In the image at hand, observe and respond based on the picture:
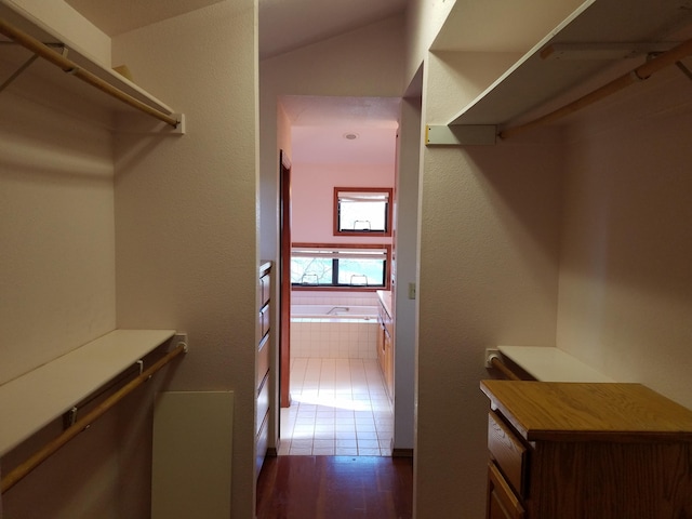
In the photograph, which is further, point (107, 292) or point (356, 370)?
point (356, 370)

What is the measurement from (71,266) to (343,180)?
179 inches

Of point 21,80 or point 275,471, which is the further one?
point 275,471

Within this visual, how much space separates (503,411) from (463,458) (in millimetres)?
904

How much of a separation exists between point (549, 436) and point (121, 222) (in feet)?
5.77

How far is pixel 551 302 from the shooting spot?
187 centimetres

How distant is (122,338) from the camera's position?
5.57ft

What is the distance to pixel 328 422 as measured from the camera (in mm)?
3213

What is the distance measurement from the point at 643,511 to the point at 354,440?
216 cm

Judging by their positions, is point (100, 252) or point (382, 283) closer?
point (100, 252)

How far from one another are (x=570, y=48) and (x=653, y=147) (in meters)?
0.49

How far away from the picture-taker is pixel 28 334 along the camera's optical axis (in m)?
1.29

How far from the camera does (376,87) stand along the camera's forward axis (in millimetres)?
2541

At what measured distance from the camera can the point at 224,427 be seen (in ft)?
6.03

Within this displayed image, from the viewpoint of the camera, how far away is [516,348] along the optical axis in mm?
1845

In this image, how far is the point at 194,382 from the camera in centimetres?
187

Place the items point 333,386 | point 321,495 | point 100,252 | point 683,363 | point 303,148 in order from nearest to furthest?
1. point 683,363
2. point 100,252
3. point 321,495
4. point 333,386
5. point 303,148

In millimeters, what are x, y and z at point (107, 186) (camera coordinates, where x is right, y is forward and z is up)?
(-995, 1753, 305)

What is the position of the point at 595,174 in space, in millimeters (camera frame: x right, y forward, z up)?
(951, 1603, 324)

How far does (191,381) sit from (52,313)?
0.66 metres

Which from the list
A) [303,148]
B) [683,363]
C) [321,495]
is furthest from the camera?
[303,148]

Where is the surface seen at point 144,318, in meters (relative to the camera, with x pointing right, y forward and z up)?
(-0.88, 1.83, -0.26)

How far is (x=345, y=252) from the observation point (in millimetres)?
5840
